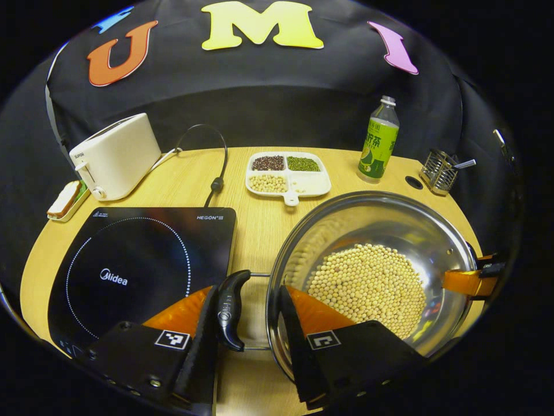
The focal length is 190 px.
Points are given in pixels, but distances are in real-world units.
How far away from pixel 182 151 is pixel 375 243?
52.4 cm

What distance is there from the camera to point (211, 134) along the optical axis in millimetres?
477

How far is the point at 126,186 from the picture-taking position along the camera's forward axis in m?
0.286

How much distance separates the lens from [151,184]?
334 millimetres

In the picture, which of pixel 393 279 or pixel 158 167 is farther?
pixel 158 167

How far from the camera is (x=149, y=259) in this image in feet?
0.522

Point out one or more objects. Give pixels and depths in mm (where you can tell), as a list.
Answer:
- green bottle (378, 141): 277 mm
- steel pot (377, 222): 216 mm
- white toaster (118, 156): 246 mm
- wire rack (439, 170)
- black induction cooktop (139, 265): 151 mm
- table (262, 231): 255 mm

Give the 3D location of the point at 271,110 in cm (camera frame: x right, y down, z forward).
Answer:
(-0.7, -30.8, 44.7)

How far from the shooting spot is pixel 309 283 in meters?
0.186

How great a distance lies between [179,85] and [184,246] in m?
0.494

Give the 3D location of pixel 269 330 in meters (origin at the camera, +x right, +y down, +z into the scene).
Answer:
(-0.002, 0.096, 0.102)

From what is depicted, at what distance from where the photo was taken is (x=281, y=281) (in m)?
0.138

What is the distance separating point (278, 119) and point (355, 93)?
26.2cm

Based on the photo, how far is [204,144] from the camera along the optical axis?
49.5 cm

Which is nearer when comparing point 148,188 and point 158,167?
point 148,188

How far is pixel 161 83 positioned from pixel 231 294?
59.1cm

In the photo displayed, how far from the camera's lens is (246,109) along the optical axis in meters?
0.438

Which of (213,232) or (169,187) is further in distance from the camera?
(169,187)
